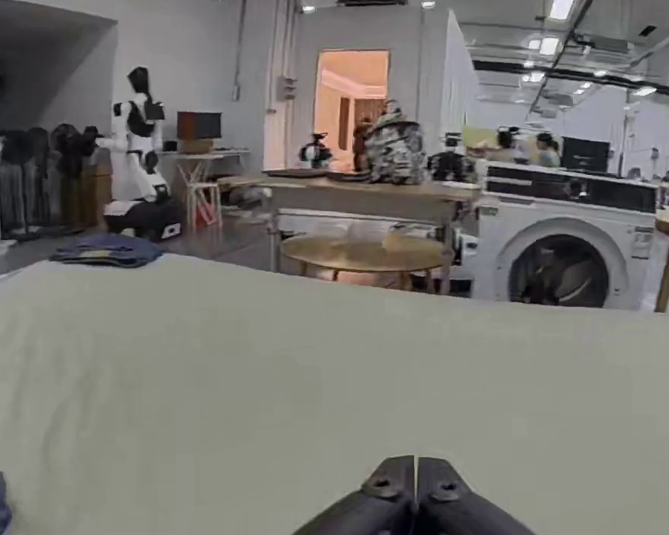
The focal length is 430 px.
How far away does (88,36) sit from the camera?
14.266ft

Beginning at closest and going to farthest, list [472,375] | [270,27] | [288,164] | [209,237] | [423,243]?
[472,375] → [423,243] → [209,237] → [270,27] → [288,164]

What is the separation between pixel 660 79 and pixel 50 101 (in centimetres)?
969.6

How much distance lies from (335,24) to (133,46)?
122.00 inches

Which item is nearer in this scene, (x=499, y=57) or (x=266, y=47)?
(x=266, y=47)

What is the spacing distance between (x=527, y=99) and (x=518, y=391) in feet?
26.20

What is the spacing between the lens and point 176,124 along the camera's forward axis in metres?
5.38

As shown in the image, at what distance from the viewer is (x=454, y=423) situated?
18.47 inches

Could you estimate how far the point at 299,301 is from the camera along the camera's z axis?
868 mm

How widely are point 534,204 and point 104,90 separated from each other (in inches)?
193.78

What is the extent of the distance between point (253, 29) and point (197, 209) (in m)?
3.16

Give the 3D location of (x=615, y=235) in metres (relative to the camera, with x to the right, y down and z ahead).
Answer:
(0.880, -0.106, 1.174)

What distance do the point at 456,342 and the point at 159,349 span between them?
471mm

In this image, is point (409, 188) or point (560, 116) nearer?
point (409, 188)

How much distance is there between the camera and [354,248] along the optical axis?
1.90m

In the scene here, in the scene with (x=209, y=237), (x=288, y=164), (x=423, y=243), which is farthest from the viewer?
(x=288, y=164)

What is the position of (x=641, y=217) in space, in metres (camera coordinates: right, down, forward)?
(0.958, -0.162, 1.125)

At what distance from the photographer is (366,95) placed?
21.529ft

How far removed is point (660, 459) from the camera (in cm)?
35.5

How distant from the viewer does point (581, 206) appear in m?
1.19

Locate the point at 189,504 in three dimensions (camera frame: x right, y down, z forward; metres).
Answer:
(-0.140, 0.212, 0.350)

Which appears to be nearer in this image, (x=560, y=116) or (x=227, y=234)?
(x=227, y=234)

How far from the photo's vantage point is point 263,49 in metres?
5.78
